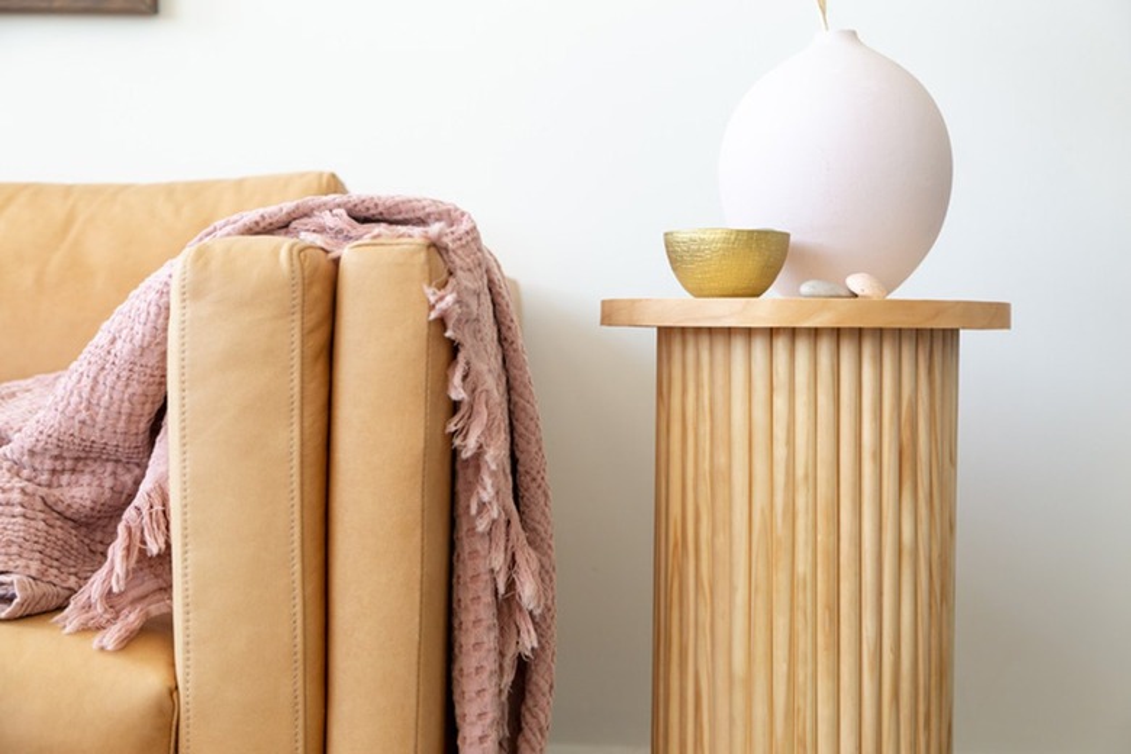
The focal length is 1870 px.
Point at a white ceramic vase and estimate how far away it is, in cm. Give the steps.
Pixel: (838, 164)
Edges: (798, 54), (888, 289)
Apparent span = sqrt((888 - 798)^2 + (289 - 54)^2) = 252 px
Actual span: about 25.6 cm
Depth = focal length * actual span / apparent span = 1870 * 25.6 / 252 = 190.0 cm
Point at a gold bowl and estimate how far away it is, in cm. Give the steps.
Pixel: (725, 260)
Edges: (667, 260), (785, 260)
Apparent span = 785 - 667 = 118 px
Actual span: about 11.8 cm
Depth = focal length * actual span / apparent span = 1870 * 11.8 / 118 = 187.0 cm
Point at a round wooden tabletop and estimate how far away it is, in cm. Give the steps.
Pixel: (806, 313)
Edges: (601, 311), (1009, 313)
Apparent span = sqrt((1009 - 601)^2 + (313 - 311)^2) = 408 px
Actual span: about 39.4 cm
Depth = focal length * actual span / apparent span = 1870 * 39.4 / 408 = 180.6 cm
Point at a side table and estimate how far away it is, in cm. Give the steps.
Pixel: (802, 521)
Edges: (802, 751), (806, 299)
Apparent span = sqrt((806 - 802)^2 + (751 - 299)^2) = 452 px
Actual span: about 44.6 cm
Depth = focal length * actual span / apparent span = 1870 * 44.6 / 452 = 184.5 cm
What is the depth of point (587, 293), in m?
2.498
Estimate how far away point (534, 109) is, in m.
2.485
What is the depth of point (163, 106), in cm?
252.0
